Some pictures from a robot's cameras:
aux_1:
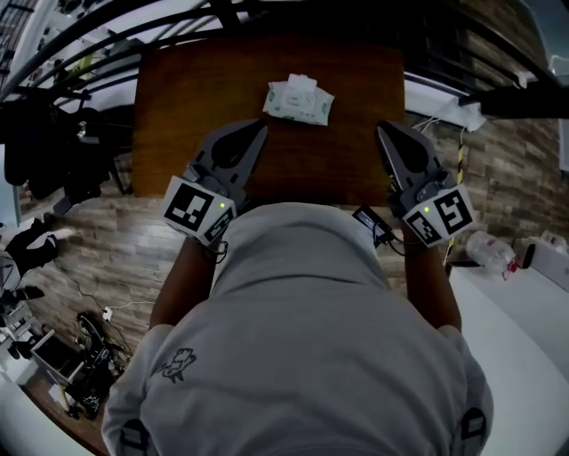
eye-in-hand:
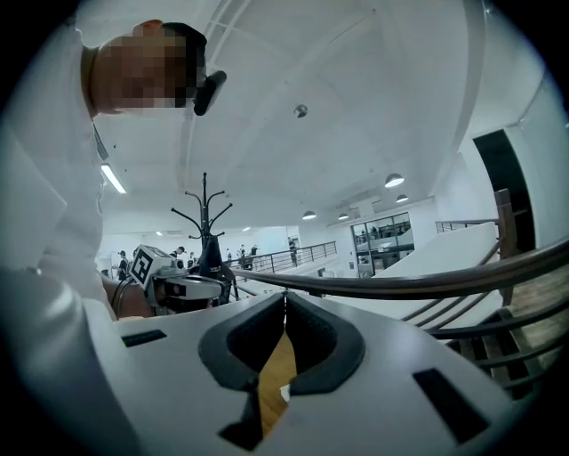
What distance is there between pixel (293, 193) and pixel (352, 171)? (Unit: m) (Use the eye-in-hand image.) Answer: Close to 2.44 metres.
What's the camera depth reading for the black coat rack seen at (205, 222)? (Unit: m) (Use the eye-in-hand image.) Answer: About 0.77 metres from the camera.
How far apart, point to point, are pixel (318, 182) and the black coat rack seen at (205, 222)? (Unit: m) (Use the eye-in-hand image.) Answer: I get 4.73 metres.
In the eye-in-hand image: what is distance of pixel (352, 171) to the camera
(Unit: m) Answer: It's about 4.21 metres away.
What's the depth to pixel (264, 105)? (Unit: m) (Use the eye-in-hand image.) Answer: It's roughly 1.88 metres from the lens.
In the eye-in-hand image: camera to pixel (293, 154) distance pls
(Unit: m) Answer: The depth is 3.34 metres.
